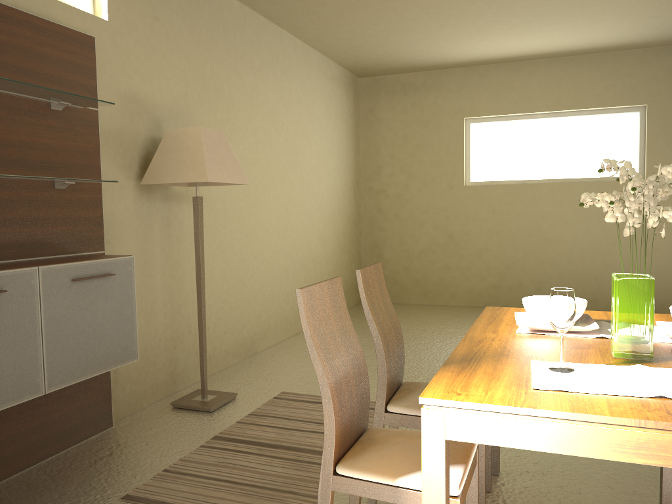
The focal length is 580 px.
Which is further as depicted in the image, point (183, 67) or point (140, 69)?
point (183, 67)

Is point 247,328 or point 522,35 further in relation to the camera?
point 522,35

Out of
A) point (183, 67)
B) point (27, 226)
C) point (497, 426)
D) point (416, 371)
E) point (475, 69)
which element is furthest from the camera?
point (475, 69)

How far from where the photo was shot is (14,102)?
2.80 meters

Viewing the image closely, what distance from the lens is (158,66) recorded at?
386 cm

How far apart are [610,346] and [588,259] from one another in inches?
214

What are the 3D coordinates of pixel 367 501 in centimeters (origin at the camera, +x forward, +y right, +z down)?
(251, 13, 108)

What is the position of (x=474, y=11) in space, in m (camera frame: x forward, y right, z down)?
(5.17, 1.23, -2.14)

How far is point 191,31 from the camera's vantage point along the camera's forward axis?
4.20 meters

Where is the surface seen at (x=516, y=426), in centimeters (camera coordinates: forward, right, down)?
(137, 43, 41)

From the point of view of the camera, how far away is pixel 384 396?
2338 millimetres

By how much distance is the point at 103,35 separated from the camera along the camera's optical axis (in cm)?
340

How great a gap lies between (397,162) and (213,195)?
3638mm

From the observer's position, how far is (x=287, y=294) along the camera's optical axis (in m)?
5.71

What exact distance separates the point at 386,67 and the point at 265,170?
2748 millimetres

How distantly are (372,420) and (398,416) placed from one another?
46.7 inches

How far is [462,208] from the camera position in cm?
733

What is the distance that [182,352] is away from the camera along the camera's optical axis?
413 centimetres

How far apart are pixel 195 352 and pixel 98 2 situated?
7.87 feet

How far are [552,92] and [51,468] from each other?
634 centimetres

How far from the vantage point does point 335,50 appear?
250 inches

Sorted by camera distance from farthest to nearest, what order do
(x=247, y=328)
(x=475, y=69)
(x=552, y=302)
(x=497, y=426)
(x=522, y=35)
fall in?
(x=475, y=69), (x=522, y=35), (x=247, y=328), (x=552, y=302), (x=497, y=426)

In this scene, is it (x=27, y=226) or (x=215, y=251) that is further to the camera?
(x=215, y=251)
